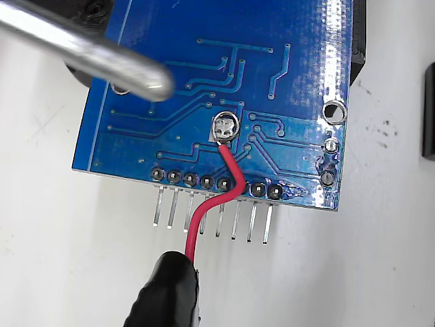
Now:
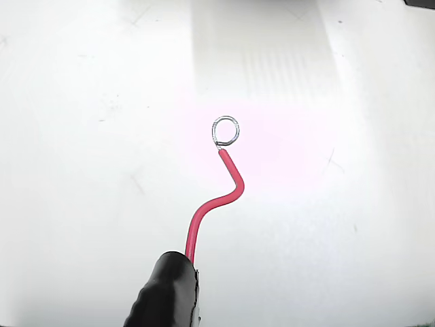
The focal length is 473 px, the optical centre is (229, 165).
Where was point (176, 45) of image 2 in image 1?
[78, 178]
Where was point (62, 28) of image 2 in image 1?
out of view
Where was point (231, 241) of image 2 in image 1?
out of view
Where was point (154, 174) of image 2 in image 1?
out of view
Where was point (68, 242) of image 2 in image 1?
out of view
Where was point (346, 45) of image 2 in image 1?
[298, 221]
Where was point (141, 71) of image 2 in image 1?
[36, 208]
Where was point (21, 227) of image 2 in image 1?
out of view
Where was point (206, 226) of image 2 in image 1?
out of view
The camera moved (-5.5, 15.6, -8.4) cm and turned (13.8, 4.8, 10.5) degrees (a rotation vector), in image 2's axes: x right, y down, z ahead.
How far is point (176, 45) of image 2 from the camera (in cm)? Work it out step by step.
In image 1: (78, 178)
Lens distortion: too large to triangulate
Depth ~ 30.0 cm
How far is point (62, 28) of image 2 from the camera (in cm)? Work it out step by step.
In image 1: out of view, so can't triangulate
Depth ~ 31.1 cm
